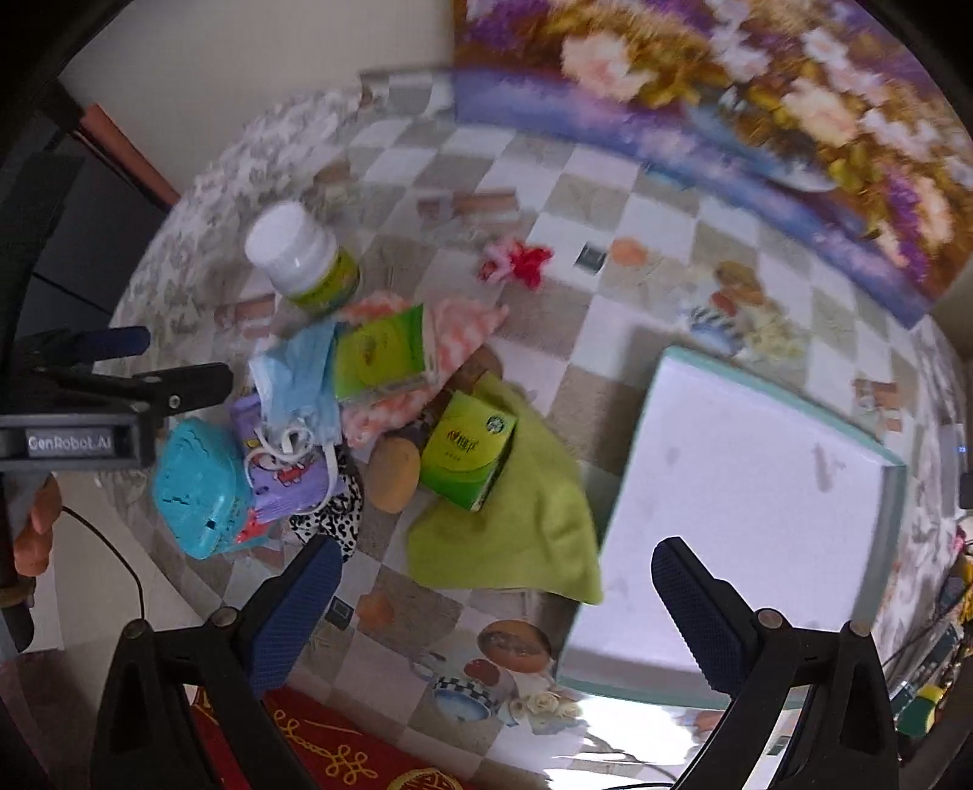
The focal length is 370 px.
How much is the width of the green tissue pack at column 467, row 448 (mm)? 50 mm
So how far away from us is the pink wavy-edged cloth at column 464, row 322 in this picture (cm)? 25.3 cm
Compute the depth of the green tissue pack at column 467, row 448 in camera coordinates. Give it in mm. 227 mm
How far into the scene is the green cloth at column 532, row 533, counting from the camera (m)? 0.224 m
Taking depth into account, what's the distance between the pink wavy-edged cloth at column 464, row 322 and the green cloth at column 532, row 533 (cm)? 14.9 cm
